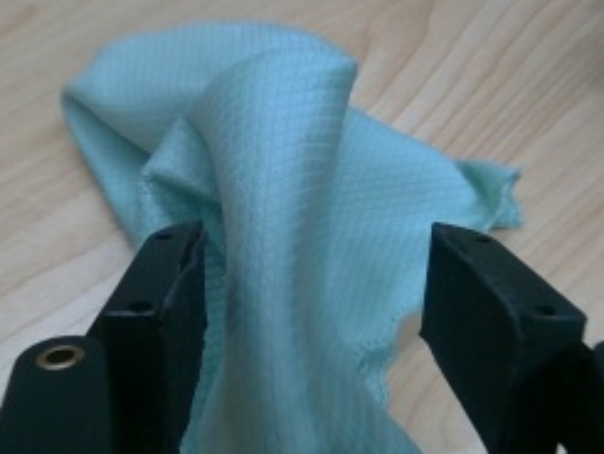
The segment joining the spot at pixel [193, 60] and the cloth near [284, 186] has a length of 81 millimetres.
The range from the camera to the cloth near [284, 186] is 102 millimetres.
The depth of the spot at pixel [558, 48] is 237 millimetres.
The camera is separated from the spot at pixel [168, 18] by 221 millimetres.
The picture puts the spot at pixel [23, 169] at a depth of 175 millimetres.
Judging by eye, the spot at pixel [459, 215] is 172 millimetres from the camera.
